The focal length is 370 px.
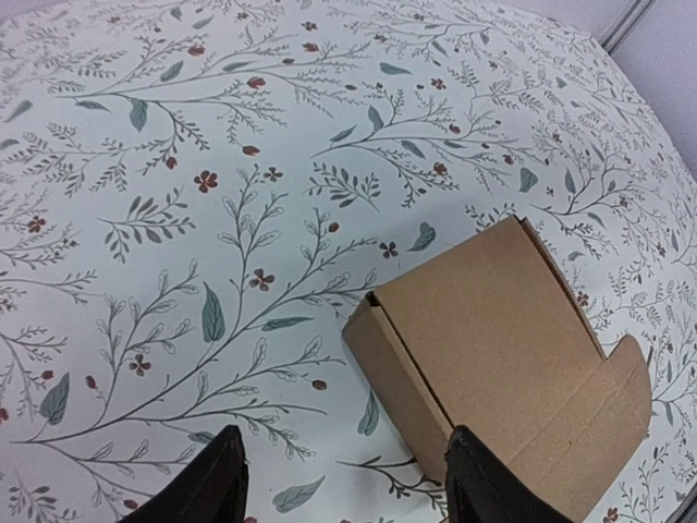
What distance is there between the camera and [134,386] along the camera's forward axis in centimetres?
17.3

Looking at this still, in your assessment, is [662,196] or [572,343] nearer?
[572,343]

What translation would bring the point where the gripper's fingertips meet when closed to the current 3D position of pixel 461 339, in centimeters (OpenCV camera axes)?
(5.2, -1.5, 6.7)

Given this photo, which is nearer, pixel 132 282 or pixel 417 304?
pixel 417 304

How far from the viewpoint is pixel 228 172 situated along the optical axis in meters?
0.24

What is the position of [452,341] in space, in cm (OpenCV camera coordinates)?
(4.8, 3.8, 15.9)

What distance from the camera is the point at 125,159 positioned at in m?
0.23

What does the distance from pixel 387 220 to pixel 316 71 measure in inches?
6.11

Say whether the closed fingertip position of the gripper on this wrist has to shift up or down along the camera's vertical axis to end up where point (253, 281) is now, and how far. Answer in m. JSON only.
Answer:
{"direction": "up", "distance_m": 0.037}

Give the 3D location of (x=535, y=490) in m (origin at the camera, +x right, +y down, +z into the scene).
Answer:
(0.089, 0.111, 0.135)

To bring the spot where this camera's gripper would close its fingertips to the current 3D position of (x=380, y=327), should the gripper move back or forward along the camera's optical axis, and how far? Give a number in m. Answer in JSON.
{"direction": "forward", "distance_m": 0.063}

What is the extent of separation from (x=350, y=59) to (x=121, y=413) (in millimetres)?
332

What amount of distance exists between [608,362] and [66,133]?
1.329ft

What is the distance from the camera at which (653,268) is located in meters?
0.30

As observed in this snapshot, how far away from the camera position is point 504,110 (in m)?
0.34

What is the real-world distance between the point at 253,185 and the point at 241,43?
16.5 centimetres

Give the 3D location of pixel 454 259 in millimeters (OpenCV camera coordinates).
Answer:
(53, 2, 176)

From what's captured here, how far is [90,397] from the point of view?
0.538 ft

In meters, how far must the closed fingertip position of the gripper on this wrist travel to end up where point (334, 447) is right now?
0.11

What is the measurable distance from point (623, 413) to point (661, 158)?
0.47 meters

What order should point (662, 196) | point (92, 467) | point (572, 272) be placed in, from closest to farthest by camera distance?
point (92, 467) → point (572, 272) → point (662, 196)

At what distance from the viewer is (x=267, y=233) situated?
0.23 m

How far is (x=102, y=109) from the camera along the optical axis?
23.9cm

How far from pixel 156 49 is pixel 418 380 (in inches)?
13.44

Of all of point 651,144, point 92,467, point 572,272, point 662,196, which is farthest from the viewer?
point 651,144

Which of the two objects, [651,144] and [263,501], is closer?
[263,501]

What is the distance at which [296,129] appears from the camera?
26.5 centimetres
